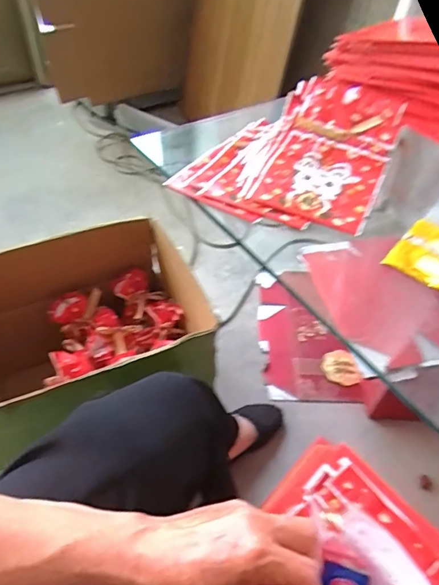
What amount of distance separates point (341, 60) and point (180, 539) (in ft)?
2.638

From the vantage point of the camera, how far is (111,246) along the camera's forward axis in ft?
2.680

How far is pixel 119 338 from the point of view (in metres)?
0.816

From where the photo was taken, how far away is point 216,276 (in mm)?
1153

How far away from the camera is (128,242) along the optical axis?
821 millimetres

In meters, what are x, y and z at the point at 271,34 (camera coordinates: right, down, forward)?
(0.165, -0.826, 1.385)

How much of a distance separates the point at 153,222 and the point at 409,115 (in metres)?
0.474

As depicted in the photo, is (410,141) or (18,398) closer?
(18,398)

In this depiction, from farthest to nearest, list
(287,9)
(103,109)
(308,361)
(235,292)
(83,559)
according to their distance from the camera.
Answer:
(103,109) → (287,9) → (235,292) → (308,361) → (83,559)

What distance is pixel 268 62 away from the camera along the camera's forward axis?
4.831 feet

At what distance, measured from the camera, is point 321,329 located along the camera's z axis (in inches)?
40.87

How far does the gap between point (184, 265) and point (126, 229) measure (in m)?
0.128

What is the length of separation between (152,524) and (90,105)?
1.744m

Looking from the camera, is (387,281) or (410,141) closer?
(410,141)

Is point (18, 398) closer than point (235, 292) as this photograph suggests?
Yes

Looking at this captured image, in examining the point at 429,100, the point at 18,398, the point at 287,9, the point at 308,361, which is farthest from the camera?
the point at 287,9

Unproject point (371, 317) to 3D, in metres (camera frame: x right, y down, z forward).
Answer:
(0.532, 0.086, 1.524)

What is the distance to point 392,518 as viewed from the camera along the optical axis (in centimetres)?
55.6

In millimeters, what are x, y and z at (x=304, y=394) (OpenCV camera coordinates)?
(181, 216, 926)

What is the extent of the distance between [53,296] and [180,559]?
65.6 centimetres

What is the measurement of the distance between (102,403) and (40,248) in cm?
47.0

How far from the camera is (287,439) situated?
0.867m

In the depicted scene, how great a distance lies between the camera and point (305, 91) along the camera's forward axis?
2.204ft
